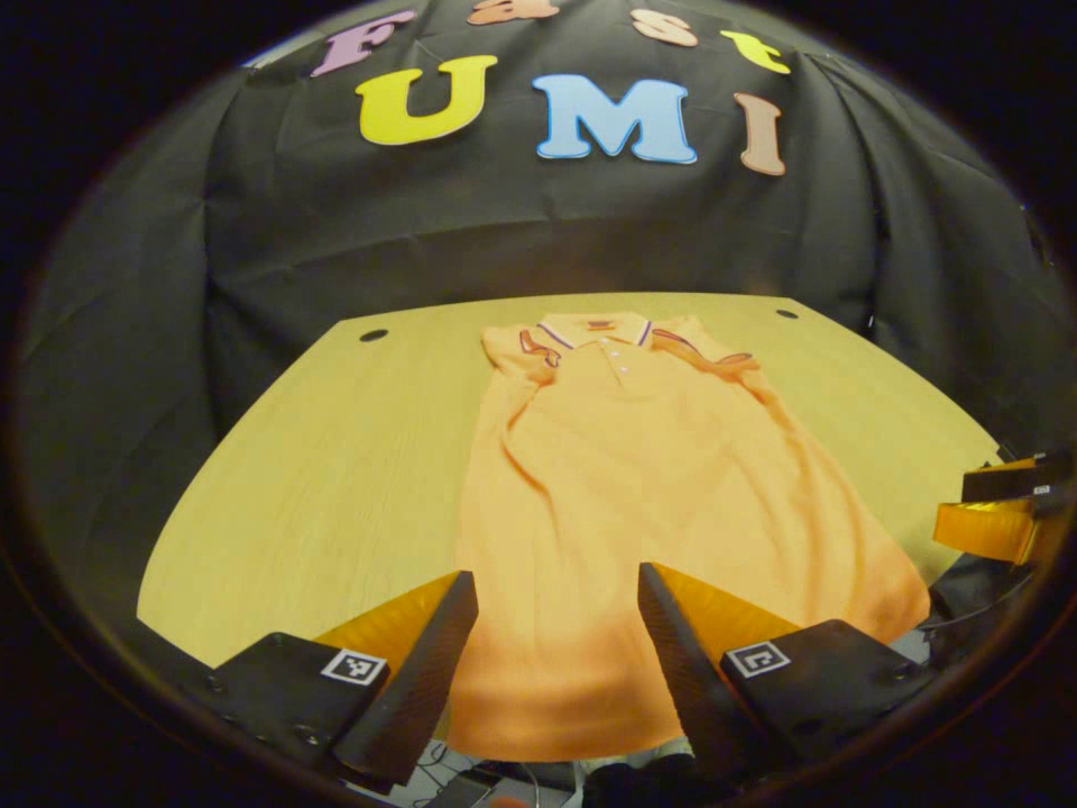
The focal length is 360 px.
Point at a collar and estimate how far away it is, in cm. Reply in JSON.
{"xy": [624, 327], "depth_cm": 55.5}
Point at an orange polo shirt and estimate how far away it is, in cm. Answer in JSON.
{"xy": [649, 461], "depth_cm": 29.4}
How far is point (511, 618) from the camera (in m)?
0.181
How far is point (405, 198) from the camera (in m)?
0.618
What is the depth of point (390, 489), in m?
0.280
